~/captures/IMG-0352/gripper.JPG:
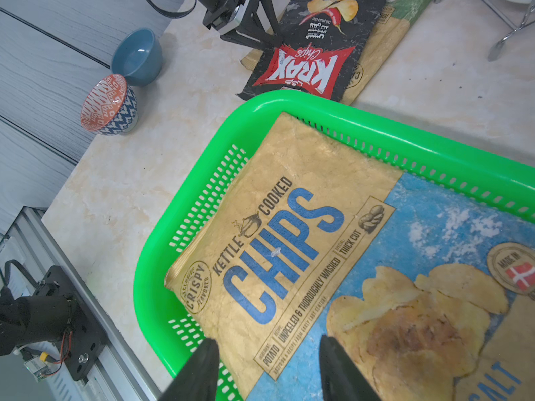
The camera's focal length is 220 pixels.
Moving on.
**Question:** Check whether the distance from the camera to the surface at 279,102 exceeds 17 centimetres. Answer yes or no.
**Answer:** yes

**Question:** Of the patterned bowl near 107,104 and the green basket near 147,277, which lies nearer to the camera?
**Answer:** the green basket

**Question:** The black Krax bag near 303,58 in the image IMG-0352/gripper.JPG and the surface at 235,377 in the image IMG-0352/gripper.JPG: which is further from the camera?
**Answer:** the black Krax bag near 303,58 in the image IMG-0352/gripper.JPG

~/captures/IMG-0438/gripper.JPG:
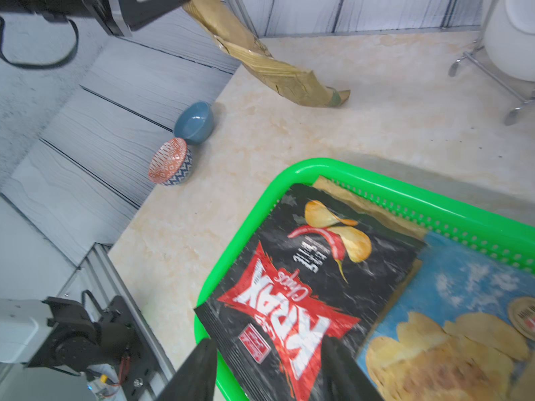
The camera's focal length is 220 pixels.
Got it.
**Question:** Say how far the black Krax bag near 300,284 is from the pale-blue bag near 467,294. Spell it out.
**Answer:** thirteen centimetres

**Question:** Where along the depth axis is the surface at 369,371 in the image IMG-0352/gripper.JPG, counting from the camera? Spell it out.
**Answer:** fourteen centimetres

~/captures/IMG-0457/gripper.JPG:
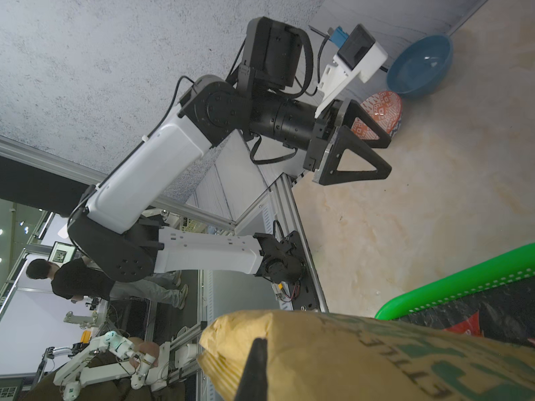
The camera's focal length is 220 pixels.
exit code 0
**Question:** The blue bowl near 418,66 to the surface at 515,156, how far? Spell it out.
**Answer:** twenty-five centimetres

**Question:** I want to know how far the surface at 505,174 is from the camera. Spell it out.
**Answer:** thirty-three centimetres

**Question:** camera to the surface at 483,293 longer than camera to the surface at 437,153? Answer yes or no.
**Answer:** no

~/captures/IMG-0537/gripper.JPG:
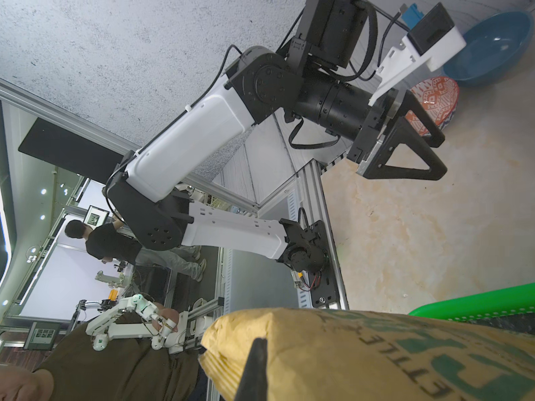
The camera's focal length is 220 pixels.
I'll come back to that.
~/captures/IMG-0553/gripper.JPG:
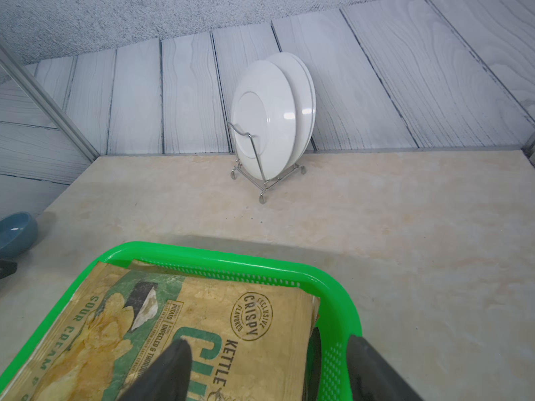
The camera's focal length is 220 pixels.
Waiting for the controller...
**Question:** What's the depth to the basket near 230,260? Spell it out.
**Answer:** twenty-nine centimetres

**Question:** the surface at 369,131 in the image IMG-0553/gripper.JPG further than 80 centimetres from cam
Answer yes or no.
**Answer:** no

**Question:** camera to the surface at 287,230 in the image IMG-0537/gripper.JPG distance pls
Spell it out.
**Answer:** forty-six centimetres

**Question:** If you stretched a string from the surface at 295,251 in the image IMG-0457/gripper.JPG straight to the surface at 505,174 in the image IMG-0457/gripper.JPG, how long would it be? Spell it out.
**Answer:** forty-one centimetres

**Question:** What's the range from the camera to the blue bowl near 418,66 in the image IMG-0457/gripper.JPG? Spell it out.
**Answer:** forty-seven centimetres

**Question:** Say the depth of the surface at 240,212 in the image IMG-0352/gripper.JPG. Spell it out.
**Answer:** twenty-one centimetres

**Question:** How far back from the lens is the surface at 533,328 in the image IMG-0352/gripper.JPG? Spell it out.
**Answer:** twelve centimetres

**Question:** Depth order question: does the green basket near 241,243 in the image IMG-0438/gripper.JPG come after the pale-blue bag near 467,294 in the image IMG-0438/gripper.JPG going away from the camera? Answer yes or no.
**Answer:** yes

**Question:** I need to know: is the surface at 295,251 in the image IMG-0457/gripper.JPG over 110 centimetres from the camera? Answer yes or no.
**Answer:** no

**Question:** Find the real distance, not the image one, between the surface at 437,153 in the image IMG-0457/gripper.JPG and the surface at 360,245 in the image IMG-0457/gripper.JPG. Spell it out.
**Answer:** twenty-one centimetres

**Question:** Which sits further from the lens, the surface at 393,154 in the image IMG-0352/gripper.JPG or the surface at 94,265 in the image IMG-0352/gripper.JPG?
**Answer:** the surface at 94,265 in the image IMG-0352/gripper.JPG

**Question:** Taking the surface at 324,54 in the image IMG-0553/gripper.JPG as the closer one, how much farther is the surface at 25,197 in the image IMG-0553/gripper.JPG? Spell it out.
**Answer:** seventeen centimetres

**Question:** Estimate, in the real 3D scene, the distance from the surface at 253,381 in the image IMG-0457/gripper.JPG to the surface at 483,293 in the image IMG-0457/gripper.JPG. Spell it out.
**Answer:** thirty centimetres

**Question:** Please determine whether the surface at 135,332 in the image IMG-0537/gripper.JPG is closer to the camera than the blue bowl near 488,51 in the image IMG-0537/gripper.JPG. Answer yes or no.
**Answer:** no

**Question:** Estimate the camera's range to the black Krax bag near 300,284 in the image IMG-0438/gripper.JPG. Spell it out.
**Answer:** twenty-two centimetres

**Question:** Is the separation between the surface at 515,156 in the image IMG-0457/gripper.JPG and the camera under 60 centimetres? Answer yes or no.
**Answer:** yes

